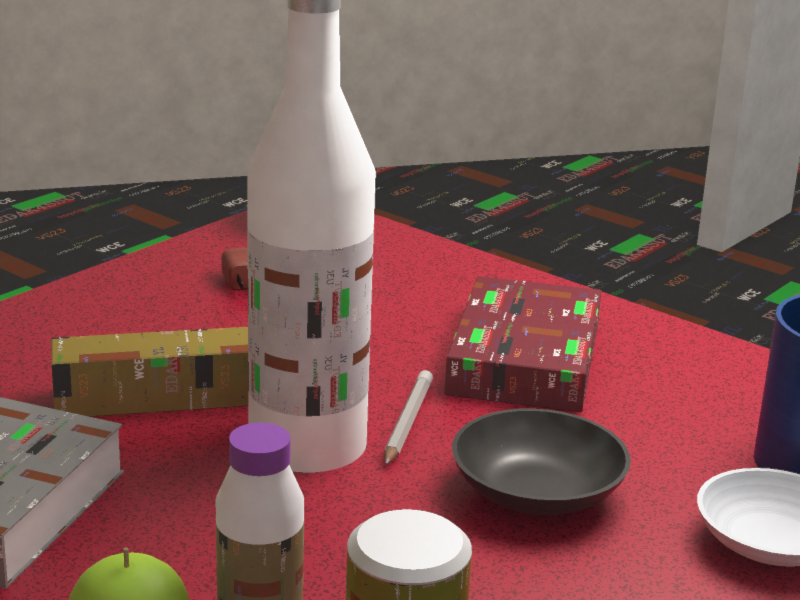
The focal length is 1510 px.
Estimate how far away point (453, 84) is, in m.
3.572
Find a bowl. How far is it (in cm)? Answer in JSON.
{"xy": [540, 460], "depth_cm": 95.6}
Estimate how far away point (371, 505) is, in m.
0.909
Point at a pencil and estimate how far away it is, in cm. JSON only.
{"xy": [407, 416], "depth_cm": 99.1}
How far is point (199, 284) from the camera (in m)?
1.191
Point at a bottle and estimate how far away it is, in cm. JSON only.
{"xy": [259, 519], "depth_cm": 73.9}
